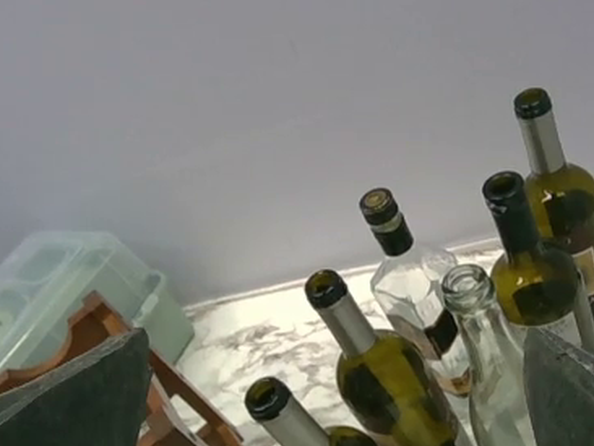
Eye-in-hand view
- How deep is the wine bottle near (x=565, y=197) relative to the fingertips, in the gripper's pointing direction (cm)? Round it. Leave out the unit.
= 31
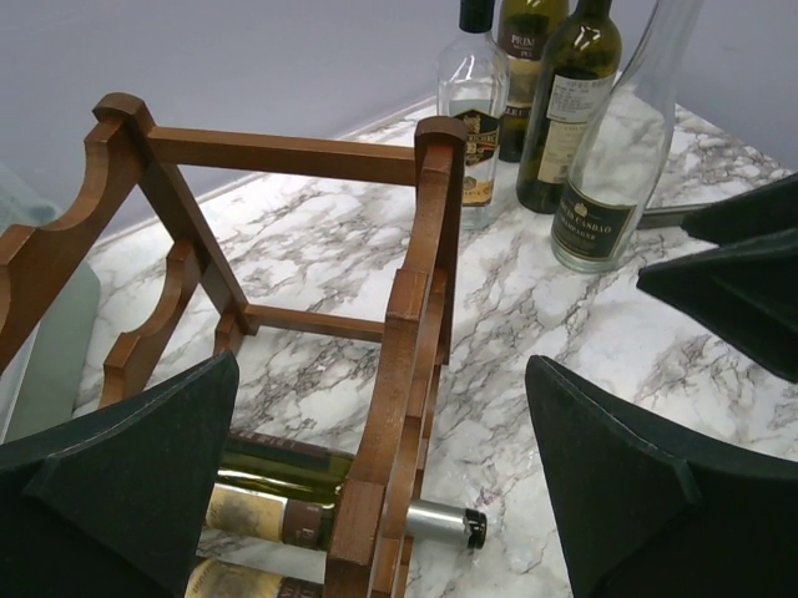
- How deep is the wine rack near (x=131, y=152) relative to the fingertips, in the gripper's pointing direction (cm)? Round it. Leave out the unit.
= 19
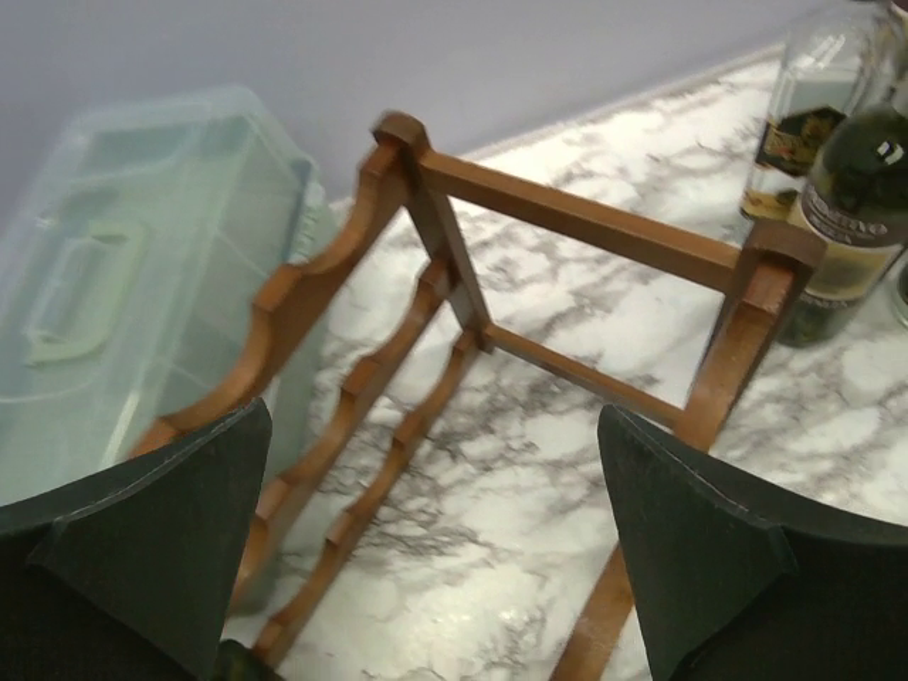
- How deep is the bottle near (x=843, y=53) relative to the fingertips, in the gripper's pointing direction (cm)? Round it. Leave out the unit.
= 29
